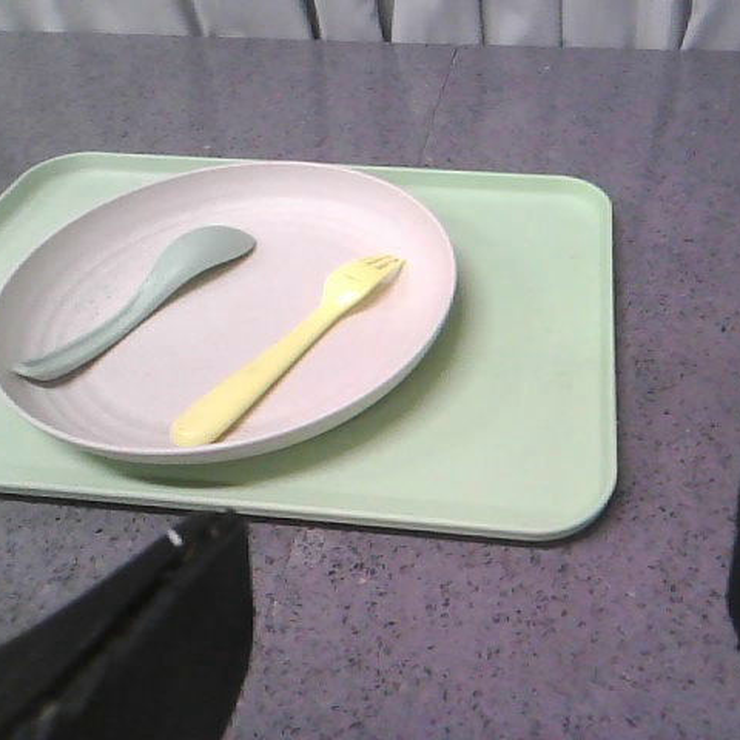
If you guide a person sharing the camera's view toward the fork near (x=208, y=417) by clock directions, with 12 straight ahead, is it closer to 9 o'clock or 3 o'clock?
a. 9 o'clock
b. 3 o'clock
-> a
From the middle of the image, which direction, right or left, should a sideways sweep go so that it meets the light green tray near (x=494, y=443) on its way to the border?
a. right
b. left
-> a
